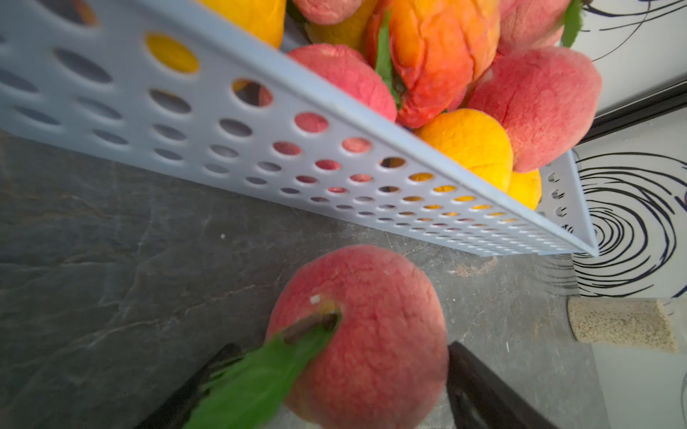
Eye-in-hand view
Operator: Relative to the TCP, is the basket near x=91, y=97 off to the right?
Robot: no
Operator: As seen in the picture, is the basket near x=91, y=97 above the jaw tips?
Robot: yes
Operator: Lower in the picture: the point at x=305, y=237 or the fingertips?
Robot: the fingertips
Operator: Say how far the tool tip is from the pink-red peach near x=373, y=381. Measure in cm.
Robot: 2.8 cm
